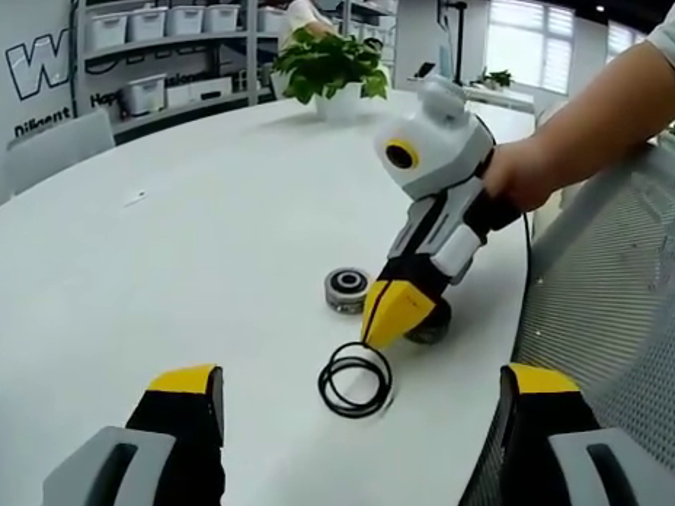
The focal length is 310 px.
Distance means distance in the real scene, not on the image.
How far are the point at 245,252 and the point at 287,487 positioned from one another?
0.246 metres

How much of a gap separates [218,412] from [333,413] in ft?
0.350

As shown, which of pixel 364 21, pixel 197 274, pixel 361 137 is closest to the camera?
pixel 197 274

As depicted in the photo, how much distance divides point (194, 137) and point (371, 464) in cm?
93.4

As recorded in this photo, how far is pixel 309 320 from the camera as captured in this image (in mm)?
250

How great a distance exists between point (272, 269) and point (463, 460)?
0.238m

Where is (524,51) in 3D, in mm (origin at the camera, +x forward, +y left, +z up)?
(3646, -3054, 3374)

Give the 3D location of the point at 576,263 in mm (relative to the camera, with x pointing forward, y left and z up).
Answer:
(242, -238, -16)

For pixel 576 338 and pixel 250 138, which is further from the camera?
pixel 250 138

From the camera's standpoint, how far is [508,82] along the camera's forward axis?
10.562 ft

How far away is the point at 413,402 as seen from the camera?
0.610 feet

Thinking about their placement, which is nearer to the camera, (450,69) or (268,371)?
(268,371)

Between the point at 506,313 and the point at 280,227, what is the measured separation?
27.1 cm

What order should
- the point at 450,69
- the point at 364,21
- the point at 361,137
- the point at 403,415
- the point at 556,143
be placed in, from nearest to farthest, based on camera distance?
the point at 403,415 → the point at 556,143 → the point at 361,137 → the point at 450,69 → the point at 364,21

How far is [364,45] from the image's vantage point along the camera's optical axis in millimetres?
772

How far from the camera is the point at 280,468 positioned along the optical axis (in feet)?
0.490

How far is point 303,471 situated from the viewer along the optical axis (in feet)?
0.486

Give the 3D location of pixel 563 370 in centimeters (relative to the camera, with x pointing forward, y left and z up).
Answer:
(17.6, -16.7, -9.5)

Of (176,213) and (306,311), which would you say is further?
(176,213)

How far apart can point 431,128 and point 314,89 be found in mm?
754

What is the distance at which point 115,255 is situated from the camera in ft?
1.068

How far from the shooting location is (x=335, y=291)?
25.3 cm

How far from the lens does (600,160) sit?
0.194m
